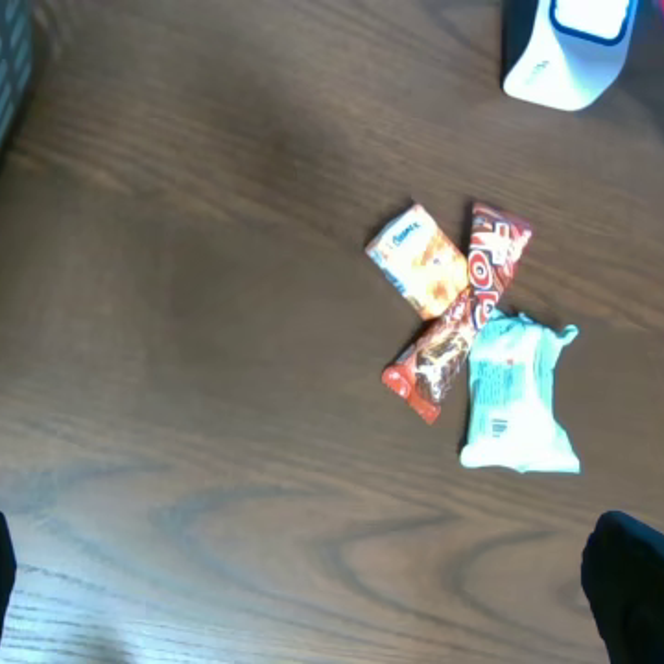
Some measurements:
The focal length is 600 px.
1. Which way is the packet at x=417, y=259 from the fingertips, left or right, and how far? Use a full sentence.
The left-right offset of the packet at x=417, y=259 with respect to the end effector is 91 millimetres right.
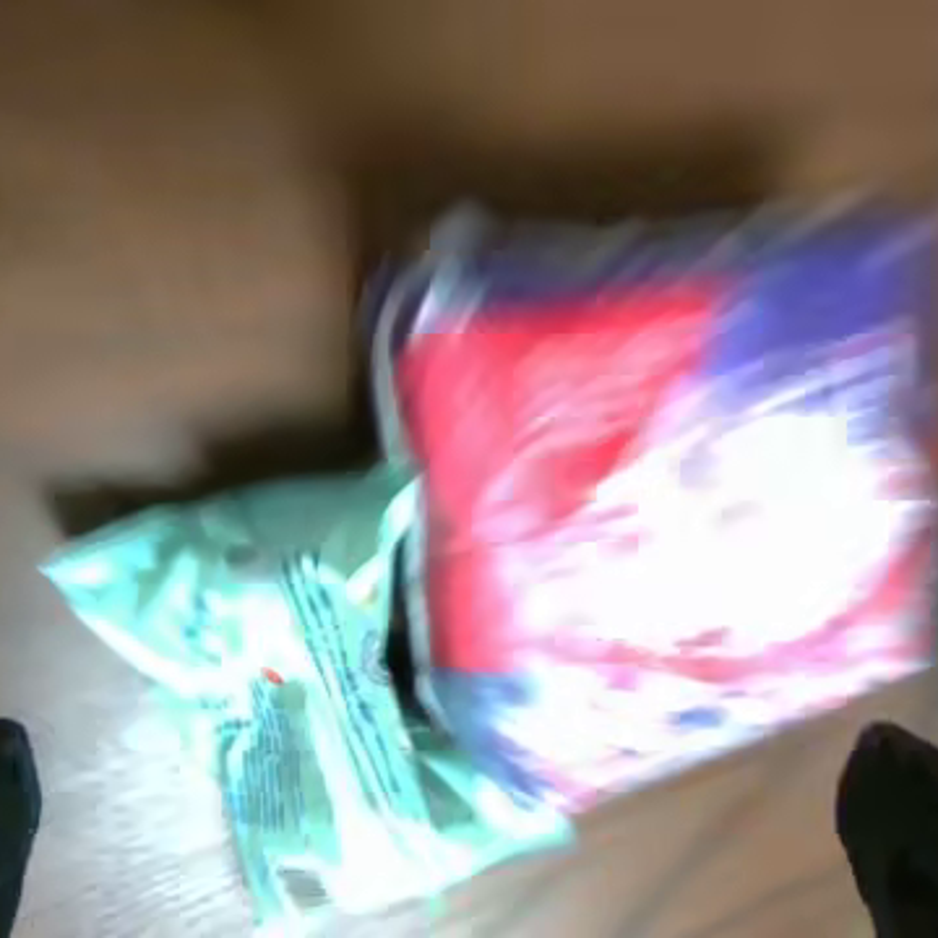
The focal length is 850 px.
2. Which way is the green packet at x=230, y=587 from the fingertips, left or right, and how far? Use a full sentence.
The left-right offset of the green packet at x=230, y=587 with respect to the end effector is 41 millimetres left.
